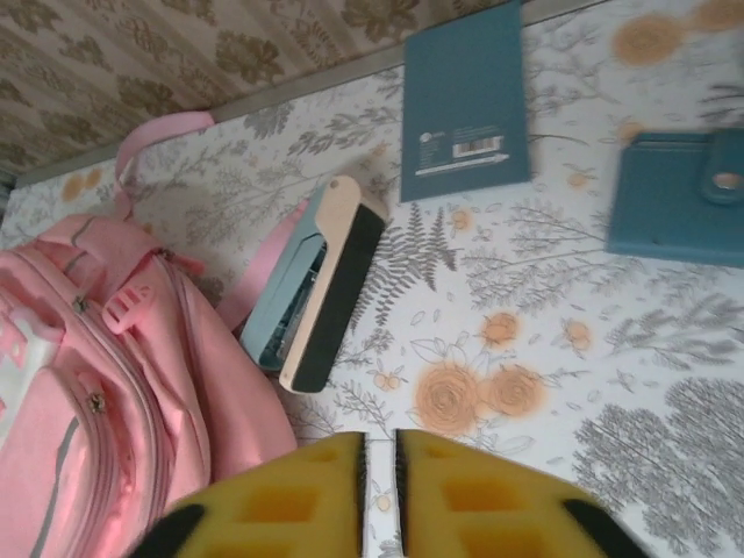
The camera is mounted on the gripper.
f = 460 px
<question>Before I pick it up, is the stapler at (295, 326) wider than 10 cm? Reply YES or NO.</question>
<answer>NO</answer>
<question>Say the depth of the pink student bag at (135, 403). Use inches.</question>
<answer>11.1 in</answer>
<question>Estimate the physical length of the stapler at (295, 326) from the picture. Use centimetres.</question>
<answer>14.7 cm</answer>
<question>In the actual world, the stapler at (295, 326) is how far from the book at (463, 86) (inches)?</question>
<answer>8.4 in</answer>
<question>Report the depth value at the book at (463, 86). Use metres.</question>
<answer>0.329 m</answer>
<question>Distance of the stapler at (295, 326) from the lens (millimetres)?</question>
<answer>329 mm</answer>
